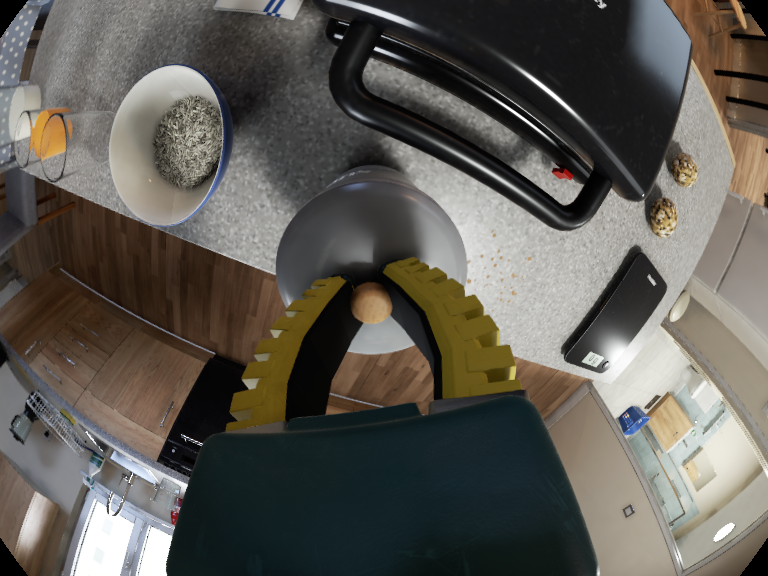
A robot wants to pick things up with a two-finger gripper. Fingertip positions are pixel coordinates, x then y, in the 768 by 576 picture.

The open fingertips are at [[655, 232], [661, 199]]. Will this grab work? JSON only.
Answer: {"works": false, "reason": "too_narrow"}

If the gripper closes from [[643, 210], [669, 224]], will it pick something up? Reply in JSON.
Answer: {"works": true}

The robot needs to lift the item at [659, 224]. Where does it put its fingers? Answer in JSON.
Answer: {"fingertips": [[653, 239], [659, 191]]}

